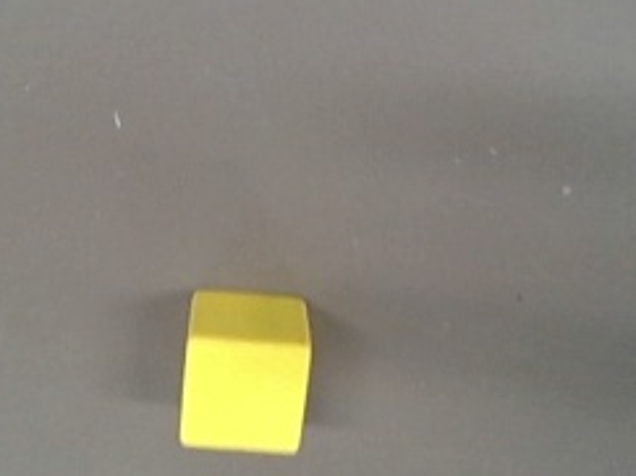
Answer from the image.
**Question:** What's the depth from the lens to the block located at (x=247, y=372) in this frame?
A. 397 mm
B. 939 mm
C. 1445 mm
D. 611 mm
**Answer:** A. 397 mm

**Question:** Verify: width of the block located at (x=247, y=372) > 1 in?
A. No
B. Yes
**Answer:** B. Yes

